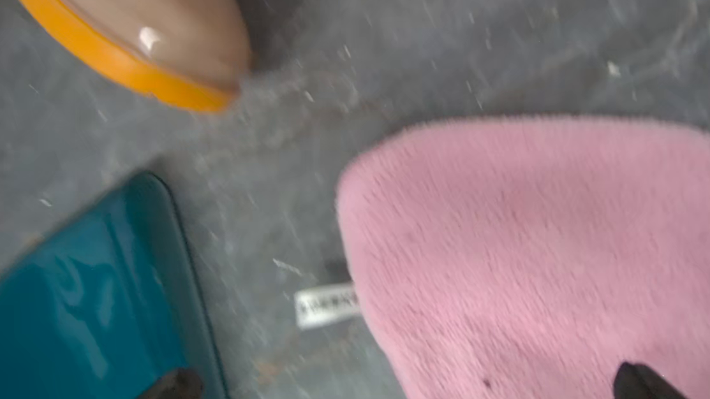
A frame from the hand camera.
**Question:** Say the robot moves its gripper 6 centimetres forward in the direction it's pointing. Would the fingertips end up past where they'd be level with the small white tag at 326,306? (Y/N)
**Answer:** N

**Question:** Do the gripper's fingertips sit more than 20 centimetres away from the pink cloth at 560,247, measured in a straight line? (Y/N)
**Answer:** N

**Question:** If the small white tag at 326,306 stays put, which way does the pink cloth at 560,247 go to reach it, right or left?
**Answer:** Left

